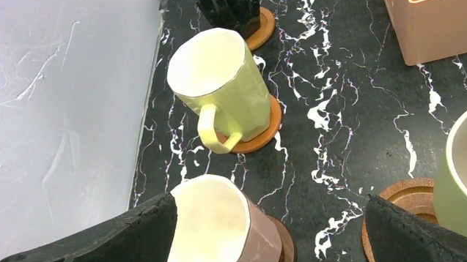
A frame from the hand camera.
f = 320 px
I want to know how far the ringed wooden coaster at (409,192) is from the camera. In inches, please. 11.7 inches
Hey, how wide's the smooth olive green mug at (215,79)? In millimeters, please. 75 millimeters
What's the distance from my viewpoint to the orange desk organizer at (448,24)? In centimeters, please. 31.5 centimeters
